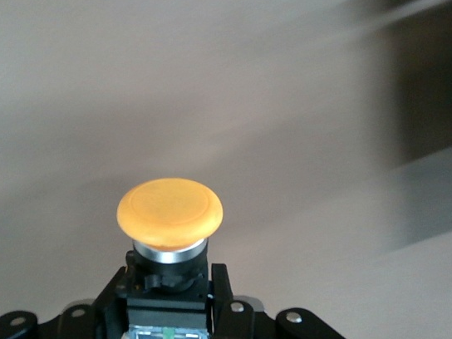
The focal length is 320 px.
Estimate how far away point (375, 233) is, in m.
0.241
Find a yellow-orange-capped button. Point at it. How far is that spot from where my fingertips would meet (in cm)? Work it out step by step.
Where the fingertips would meet: pixel (171, 282), depth ≈ 16.4 cm
Yellow-orange-capped button: pixel (168, 213), depth ≈ 11.8 cm
Ahead = object depth − fingertip depth = 11.8 − 16.4 = -4.6 cm
Right of the fingertips ≈ 0.2 cm
Down from the fingertips ≈ -4.3 cm
Distance = √(ahead² + right² + down²) = √((-4.6)² + 0.2² + (-4.3)²) = 6.3 cm
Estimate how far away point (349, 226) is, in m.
0.236
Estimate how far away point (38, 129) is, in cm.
18.7
